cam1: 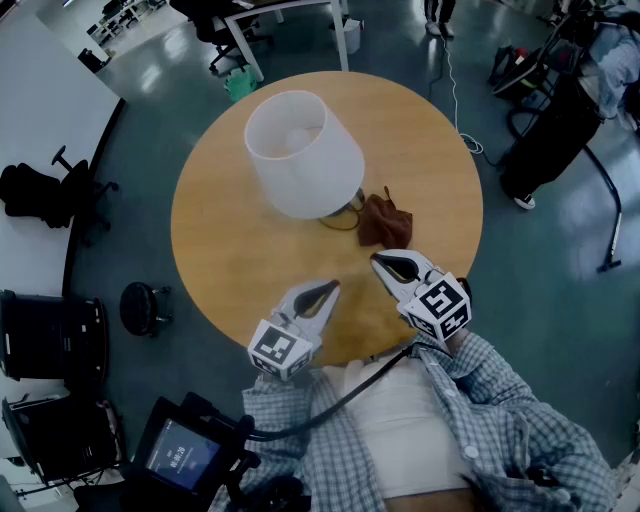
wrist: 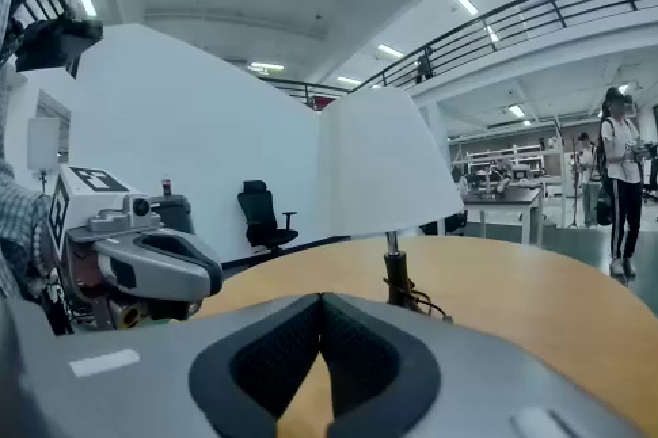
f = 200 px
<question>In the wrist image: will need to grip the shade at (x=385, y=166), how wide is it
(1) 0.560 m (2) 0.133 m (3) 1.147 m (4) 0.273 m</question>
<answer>(2)</answer>
